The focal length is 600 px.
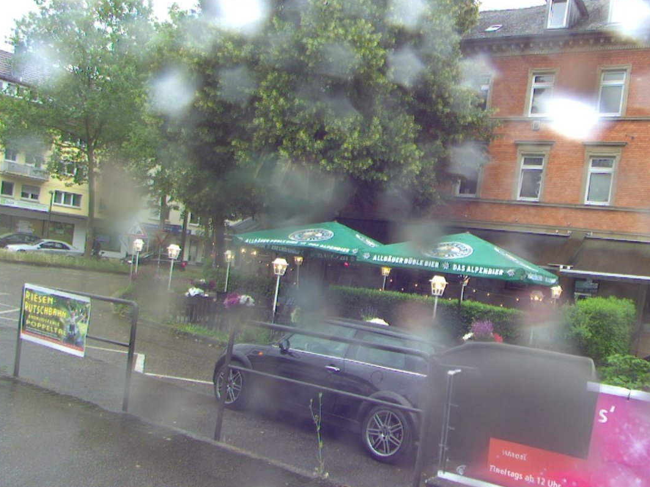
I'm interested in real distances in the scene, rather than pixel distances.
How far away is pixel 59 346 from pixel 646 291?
22079mm

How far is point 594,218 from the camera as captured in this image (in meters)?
23.4

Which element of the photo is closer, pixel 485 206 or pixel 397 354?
pixel 397 354

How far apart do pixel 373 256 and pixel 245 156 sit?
6.50m

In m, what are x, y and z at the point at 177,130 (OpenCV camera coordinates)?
(-4.91, -3.62, 21.17)

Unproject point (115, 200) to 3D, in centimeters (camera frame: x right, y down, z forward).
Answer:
(-2018, -386, 6108)

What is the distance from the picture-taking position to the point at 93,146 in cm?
4195

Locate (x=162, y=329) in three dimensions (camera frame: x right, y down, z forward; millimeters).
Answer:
(-4374, 2279, 16725)

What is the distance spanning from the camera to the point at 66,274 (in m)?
30.9

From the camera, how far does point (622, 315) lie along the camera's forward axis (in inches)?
644

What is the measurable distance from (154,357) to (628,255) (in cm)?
1759

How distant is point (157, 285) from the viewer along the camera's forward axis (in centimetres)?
1819

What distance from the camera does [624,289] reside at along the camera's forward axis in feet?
73.9

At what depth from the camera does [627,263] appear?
21.0 metres

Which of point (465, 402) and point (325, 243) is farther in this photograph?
point (325, 243)

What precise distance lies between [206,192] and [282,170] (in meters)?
3.79

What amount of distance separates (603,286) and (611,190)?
12.1ft

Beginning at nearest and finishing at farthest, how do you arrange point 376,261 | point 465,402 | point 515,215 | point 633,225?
point 465,402 → point 376,261 → point 633,225 → point 515,215

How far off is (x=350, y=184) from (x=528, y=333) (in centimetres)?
810

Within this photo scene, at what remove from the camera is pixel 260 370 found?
757 cm

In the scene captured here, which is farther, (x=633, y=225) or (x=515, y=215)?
(x=515, y=215)

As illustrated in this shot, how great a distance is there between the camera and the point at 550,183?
968 inches

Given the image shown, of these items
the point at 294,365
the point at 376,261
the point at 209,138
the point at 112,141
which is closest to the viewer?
the point at 294,365
